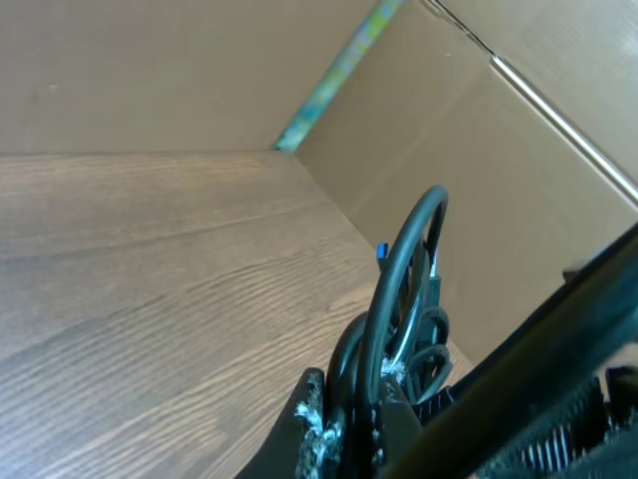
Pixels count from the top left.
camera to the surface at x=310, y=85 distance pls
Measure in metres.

0.887 metres or so.

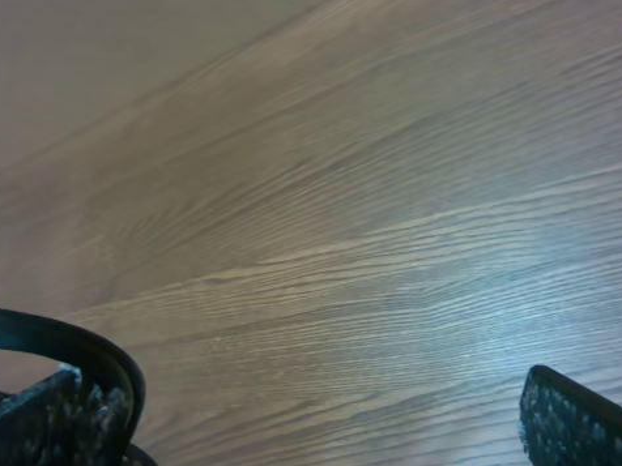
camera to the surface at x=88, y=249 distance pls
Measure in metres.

0.704 metres or so.

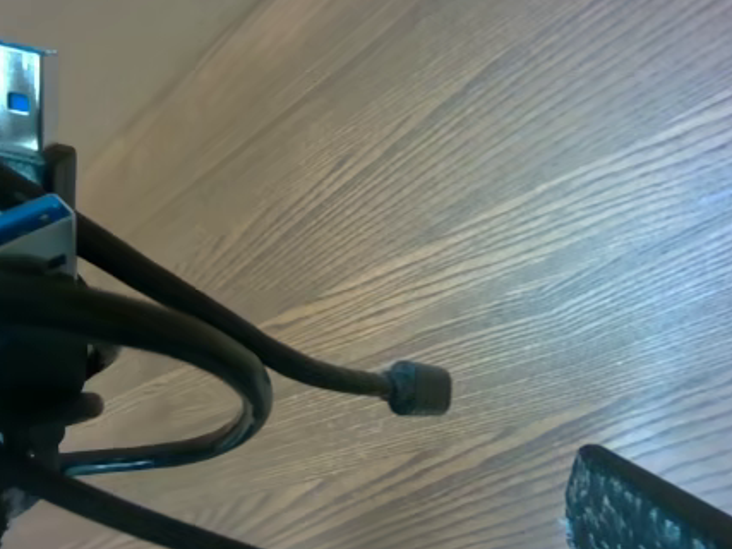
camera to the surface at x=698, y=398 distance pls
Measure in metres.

0.377 metres or so.

